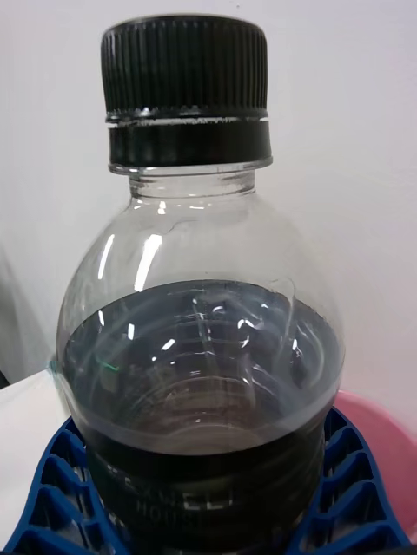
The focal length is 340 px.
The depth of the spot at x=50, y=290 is 95.6 cm.
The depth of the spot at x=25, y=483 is 56.4 cm.
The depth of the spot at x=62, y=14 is 50.2 cm.
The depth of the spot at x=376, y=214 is 26.2 cm.
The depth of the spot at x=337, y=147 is 26.9 cm.
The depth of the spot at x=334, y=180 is 27.9 cm.
